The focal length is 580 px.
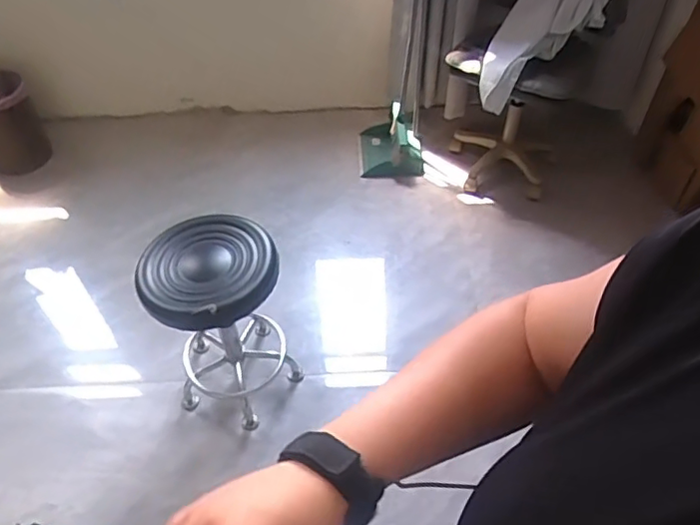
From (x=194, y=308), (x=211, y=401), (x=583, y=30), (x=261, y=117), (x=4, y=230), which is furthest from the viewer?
(x=261, y=117)

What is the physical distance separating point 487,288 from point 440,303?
0.170 m

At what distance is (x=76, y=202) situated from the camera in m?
2.407

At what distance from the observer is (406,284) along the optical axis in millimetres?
2051

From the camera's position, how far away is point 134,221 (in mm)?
2307

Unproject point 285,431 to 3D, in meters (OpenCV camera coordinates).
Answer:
(-0.187, 0.487, 1.667)

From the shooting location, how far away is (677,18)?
2159 mm

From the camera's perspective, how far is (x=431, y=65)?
2383 millimetres

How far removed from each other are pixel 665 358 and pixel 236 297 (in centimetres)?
114.4

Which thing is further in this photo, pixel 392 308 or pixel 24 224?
pixel 24 224

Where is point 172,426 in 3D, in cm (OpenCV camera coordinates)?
(-52.0, 48.0, 169.3)

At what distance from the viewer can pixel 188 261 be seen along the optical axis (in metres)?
1.440

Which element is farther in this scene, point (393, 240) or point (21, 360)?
point (393, 240)

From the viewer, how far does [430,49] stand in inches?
90.45

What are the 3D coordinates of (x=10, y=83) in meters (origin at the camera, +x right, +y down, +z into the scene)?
(-1.393, -0.736, 2.375)

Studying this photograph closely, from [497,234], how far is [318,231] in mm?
676

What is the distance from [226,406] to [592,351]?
154.6cm

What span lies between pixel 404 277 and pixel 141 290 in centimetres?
97.4

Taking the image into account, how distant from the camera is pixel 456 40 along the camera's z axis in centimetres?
239.1

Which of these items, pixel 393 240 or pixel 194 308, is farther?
pixel 393 240

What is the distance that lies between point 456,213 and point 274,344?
3.003 ft

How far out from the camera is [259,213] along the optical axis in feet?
7.479

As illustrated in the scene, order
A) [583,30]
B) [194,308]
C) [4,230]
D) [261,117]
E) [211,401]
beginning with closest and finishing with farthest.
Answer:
[194,308] < [211,401] < [583,30] < [4,230] < [261,117]
